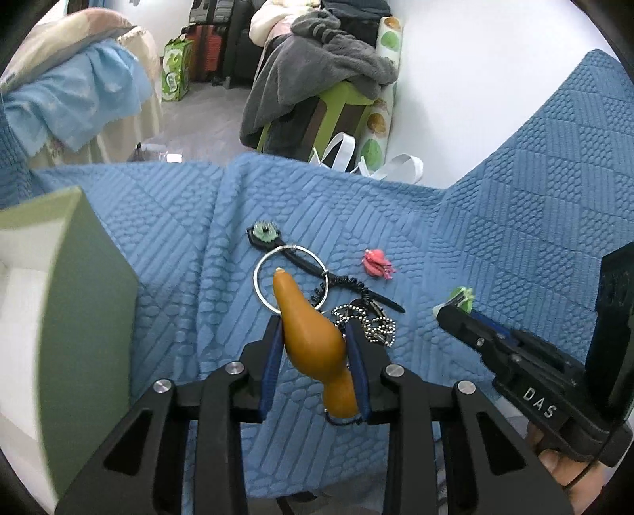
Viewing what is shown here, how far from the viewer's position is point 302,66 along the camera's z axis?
46.9 cm

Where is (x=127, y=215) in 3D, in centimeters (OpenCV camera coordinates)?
(-18.9, -4.7, 19.1)

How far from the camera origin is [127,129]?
0.498 meters

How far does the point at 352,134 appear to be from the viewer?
0.753 meters

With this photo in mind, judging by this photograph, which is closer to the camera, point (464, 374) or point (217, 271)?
point (217, 271)

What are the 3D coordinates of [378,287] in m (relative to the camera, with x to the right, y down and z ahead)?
(0.067, 0.027, 0.248)

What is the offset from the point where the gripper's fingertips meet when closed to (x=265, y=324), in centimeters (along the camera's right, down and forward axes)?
(-3.8, 1.6, 5.7)

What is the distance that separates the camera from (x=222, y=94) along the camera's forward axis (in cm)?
109.6

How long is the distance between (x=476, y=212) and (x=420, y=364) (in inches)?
9.59

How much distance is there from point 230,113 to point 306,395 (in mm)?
1266

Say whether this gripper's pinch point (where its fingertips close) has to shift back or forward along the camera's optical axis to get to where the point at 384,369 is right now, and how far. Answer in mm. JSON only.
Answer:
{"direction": "back", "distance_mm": 54}

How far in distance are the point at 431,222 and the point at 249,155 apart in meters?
0.283

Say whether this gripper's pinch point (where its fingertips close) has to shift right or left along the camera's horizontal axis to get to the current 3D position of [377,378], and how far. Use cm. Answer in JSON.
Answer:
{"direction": "right", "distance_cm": 2.2}

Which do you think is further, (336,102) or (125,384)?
(336,102)

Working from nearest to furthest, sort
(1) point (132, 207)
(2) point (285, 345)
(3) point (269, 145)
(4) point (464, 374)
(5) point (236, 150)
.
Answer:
(2) point (285, 345)
(1) point (132, 207)
(4) point (464, 374)
(3) point (269, 145)
(5) point (236, 150)

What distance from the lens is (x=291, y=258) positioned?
0.222m

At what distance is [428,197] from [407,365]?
27.4 cm

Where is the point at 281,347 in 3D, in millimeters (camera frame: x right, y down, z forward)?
(-14, 38, 102)

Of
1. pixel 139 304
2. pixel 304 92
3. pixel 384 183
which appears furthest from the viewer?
pixel 304 92

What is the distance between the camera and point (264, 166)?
27.3 cm

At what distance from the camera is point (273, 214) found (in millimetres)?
245

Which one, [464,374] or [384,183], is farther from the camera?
[384,183]

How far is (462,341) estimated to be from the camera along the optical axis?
0.417 ft

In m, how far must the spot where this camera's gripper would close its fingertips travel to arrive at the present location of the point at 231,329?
0.080

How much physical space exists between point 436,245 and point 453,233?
0.151 feet

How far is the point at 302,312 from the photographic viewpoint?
0.368 feet

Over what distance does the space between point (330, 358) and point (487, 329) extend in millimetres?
100
